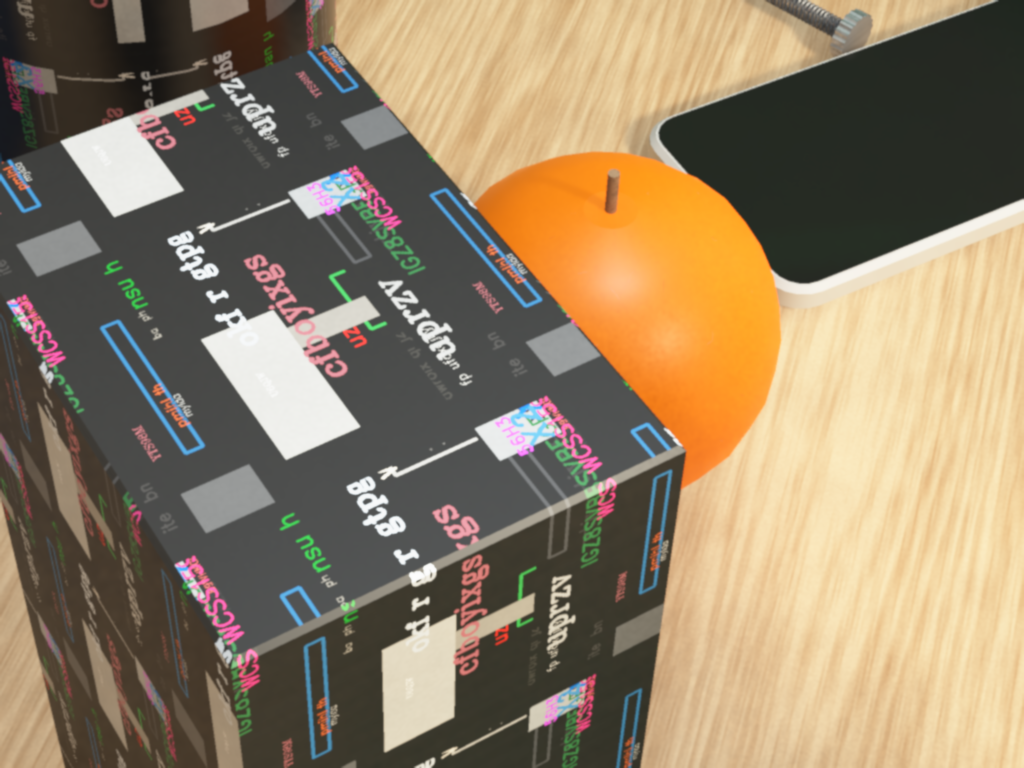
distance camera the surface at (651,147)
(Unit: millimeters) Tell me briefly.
Around 549 millimetres.
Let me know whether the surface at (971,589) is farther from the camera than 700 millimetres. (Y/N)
N
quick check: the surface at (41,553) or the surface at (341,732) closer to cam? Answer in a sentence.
The surface at (341,732) is closer.
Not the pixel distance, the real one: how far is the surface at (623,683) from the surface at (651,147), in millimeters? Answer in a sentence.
I get 262 millimetres.
